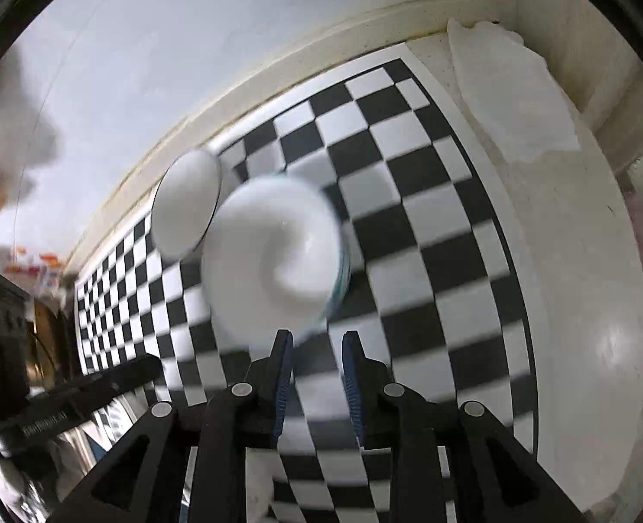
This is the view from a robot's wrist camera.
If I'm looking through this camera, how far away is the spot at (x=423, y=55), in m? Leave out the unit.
0.193
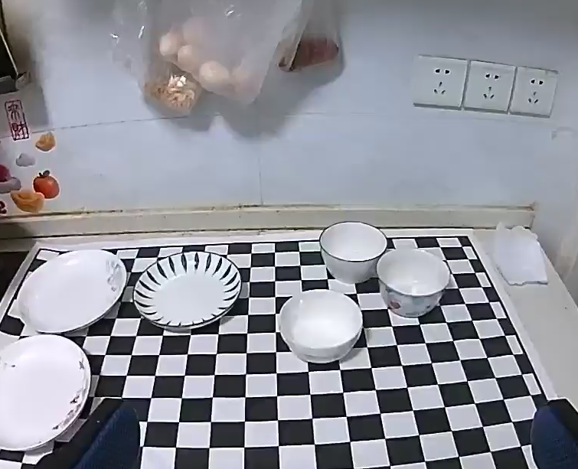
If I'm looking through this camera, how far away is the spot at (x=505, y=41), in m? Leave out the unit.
0.677
